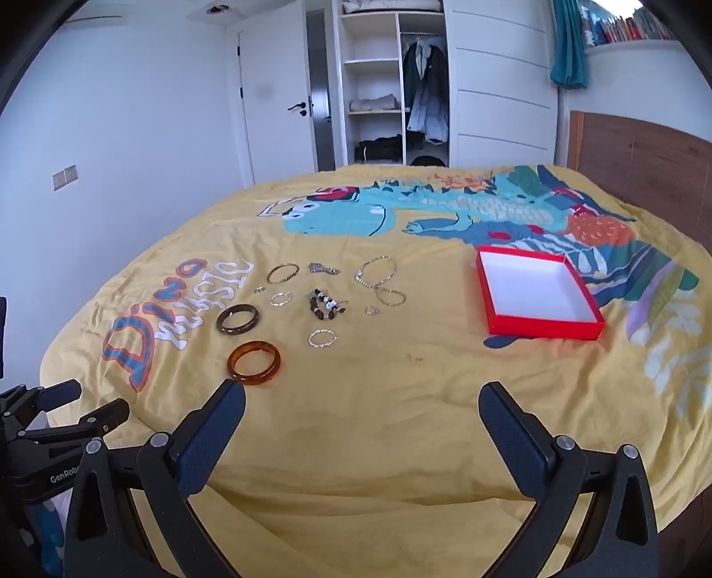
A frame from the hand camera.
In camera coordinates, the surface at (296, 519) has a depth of 19 centimeters.
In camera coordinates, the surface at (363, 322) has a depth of 40 centimeters.
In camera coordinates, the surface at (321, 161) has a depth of 189 centimeters.
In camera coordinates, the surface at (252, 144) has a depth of 203 centimeters.
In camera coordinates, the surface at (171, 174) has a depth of 142 centimeters.
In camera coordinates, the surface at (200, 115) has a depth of 150 centimeters.
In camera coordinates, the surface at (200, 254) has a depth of 63 centimeters.
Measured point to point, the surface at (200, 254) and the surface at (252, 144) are 201 centimeters apart.
